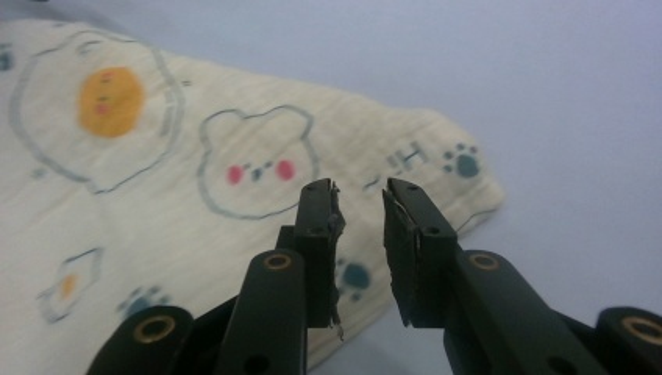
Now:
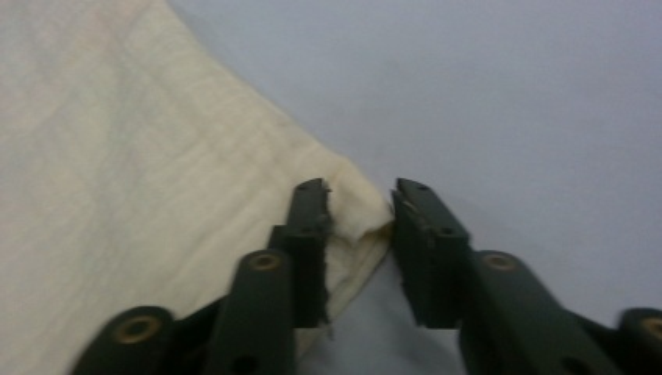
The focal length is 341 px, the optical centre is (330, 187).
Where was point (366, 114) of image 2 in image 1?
hidden
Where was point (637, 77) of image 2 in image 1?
[560, 189]
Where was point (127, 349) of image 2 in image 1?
on the gripper
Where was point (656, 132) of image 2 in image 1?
[569, 244]
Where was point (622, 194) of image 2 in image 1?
hidden
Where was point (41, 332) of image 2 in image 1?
out of view
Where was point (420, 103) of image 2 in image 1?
[371, 203]
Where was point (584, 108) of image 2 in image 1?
[512, 217]
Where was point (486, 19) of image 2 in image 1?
[436, 121]
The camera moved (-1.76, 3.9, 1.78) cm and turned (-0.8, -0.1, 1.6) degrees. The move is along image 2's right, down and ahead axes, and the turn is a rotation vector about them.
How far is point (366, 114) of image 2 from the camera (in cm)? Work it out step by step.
Same point in image 1: hidden, so can't triangulate
Depth ≈ 13.9 cm
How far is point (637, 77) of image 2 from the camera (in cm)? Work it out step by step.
Same point in image 1: (560, 189)
Lens distortion: small
Corrected for the turn = (560, 189) rotated by (0.8, 0.1, -1.6) degrees = (561, 178)
Shift in y = 178 - 77 = 101 px
Pixels from centre = 178 - 187 = -9 px
Depth = (focal length * move down - pixels from centre * move ahead) / shift = (341 * 3.9 - (-9) * 1.78) / 101 = (1329.9 - (-16.02)) / 101 = 1345.92 / 101 = 13.3 cm
